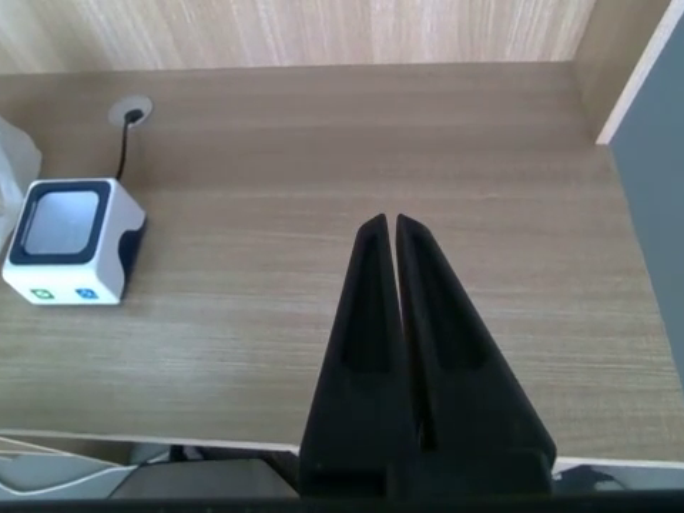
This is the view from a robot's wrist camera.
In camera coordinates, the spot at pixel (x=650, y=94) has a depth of 151.2 centimeters.
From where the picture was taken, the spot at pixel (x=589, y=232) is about 47.1 centimeters away.
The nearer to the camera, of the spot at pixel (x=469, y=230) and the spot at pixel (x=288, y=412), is the spot at pixel (x=288, y=412).
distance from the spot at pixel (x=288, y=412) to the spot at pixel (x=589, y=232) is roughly 34.8 centimeters
